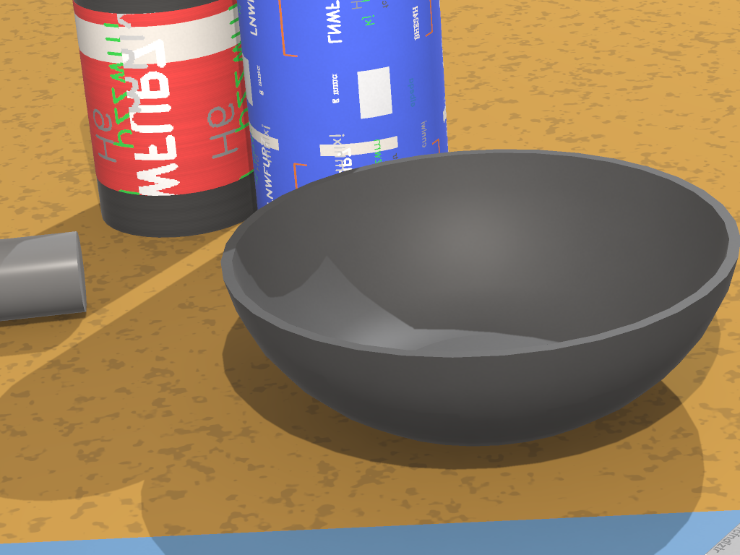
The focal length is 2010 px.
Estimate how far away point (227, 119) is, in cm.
65.5
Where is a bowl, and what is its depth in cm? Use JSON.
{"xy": [482, 289], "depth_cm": 58.5}
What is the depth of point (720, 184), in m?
0.672
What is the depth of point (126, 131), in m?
0.651
